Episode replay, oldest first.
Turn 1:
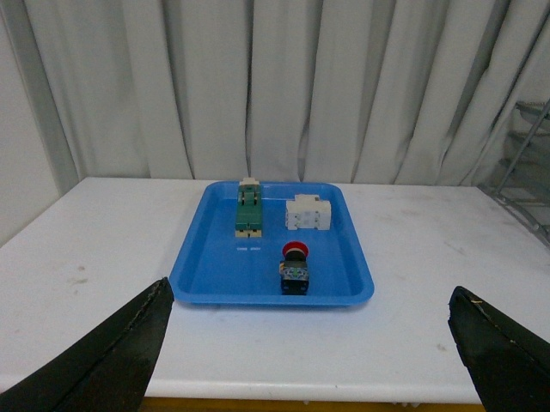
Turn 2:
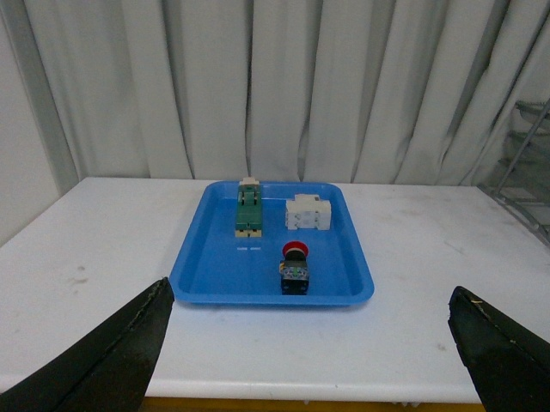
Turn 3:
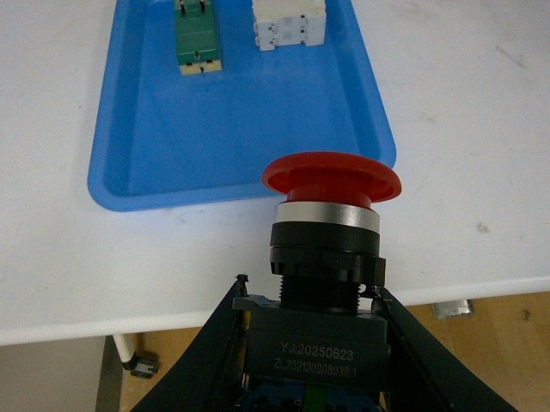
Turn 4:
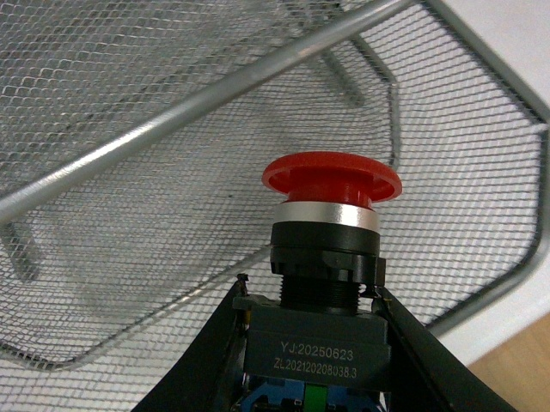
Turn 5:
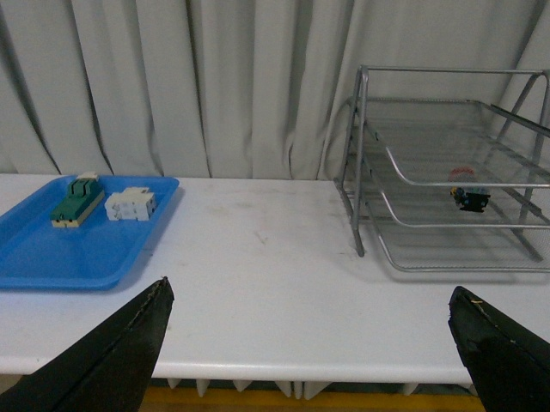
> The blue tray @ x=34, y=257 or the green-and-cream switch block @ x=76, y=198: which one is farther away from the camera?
the green-and-cream switch block
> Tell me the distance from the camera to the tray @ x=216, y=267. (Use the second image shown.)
I'd say 500 mm.
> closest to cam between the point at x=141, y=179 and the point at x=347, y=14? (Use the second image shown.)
The point at x=347, y=14 sits closer.
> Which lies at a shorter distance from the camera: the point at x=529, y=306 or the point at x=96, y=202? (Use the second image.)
That would be the point at x=529, y=306.
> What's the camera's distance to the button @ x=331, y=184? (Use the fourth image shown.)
Its depth is about 83 mm.
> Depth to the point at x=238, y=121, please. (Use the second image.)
About 657 mm.
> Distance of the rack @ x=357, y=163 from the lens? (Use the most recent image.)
About 545 mm.
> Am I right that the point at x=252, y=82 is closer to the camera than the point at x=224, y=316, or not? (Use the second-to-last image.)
No
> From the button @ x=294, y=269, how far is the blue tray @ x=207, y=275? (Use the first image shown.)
Around 126 mm.
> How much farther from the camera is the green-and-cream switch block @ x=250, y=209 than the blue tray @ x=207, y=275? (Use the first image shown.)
It's 99 mm deeper.
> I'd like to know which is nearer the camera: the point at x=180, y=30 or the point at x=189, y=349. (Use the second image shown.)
The nearer one is the point at x=189, y=349.
